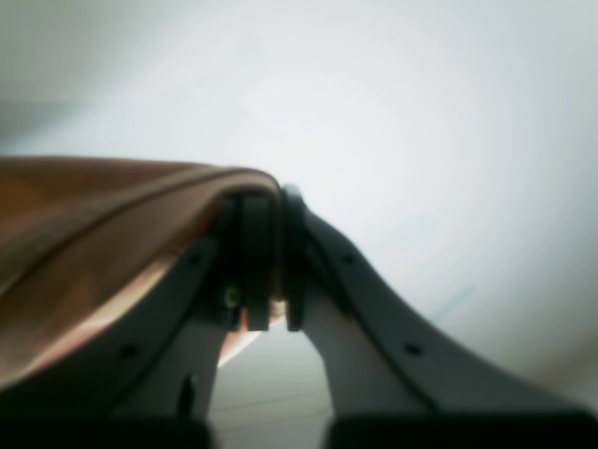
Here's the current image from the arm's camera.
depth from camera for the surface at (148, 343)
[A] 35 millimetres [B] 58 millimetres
B

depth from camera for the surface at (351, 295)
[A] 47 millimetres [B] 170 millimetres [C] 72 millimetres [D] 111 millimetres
C

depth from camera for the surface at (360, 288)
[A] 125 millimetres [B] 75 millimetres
B

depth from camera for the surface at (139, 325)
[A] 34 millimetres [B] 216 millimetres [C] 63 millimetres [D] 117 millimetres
C

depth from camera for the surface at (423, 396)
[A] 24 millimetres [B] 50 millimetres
B

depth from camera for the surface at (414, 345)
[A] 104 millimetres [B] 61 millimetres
B

